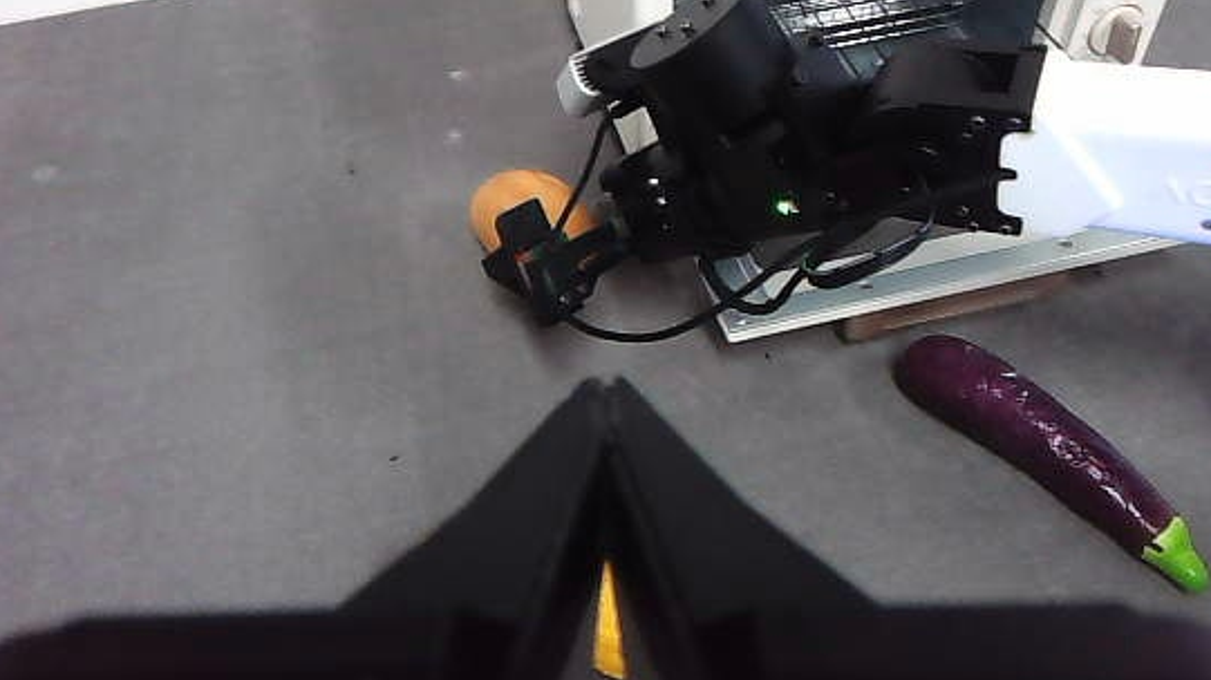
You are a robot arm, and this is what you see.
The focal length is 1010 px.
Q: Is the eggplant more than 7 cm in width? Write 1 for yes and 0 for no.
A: 0
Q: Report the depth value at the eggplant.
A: 52.6 cm
